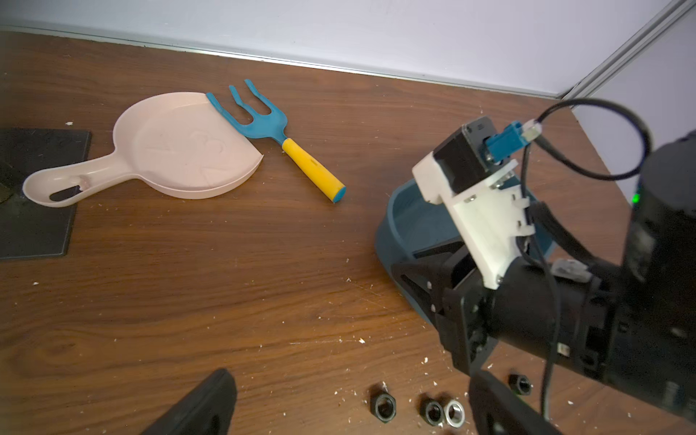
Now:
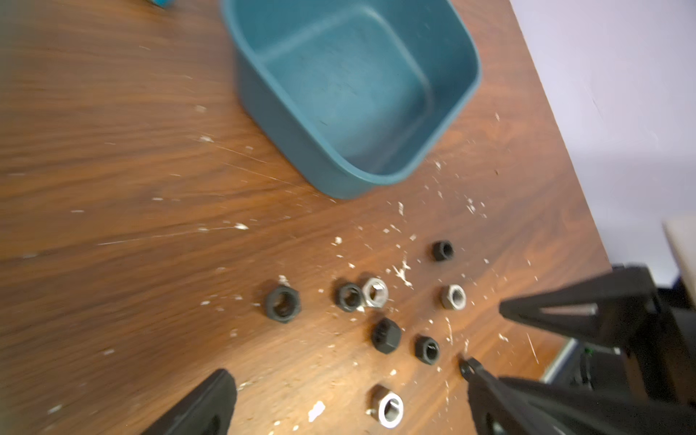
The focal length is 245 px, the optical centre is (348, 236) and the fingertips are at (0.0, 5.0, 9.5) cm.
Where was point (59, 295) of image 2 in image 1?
[269, 371]
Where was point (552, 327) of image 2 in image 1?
out of view
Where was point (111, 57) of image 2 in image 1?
[309, 233]
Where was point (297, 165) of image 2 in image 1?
[407, 296]
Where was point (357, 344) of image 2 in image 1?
out of view
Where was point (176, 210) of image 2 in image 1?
[328, 325]
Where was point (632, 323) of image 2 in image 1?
out of view
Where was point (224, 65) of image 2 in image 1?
[362, 232]
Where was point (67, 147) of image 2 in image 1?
[285, 285]
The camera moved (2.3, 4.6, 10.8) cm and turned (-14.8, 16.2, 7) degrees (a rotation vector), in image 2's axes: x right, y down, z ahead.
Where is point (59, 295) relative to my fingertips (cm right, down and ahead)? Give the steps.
In image 1: (269, 371)
Lens distortion: small
With the camera's turn undone = (269, 371) rotated by (14.8, -16.2, -7) degrees = (212, 321)
Parallax in x = 212 - 59 = 153 px
Pixels from centre = 212 - 348 = -136 px
Depth = (focal length * move right - pixels from centre * move ahead) / parallax = (245 * 2.3 - (-136) * 10.8) / 153 = (563.5 - (-1468.8)) / 153 = 2032.3 / 153 = 13.3 cm
Right of the camera: about -15.8 cm
Down from the camera: about 2.9 cm
From the fingertips = (right, down, depth) - fingertips = (-15.8, 2.9, 13.3) - (0.0, 5.0, 9.5) = (-15.8, -2.1, 3.8) cm
Between the fingers? no
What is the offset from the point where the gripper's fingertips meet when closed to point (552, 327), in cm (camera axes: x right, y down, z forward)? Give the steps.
In image 1: out of view, so can't triangulate
Depth by eye: about 17.8 cm
Right of the camera: about 14.9 cm
Down from the camera: about 6.1 cm
From the fingertips = (right, down, depth) - fingertips = (14.9, 6.1, 17.8) - (0.0, 5.0, 9.5) = (14.9, 1.1, 8.3) cm
Between the fingers? no
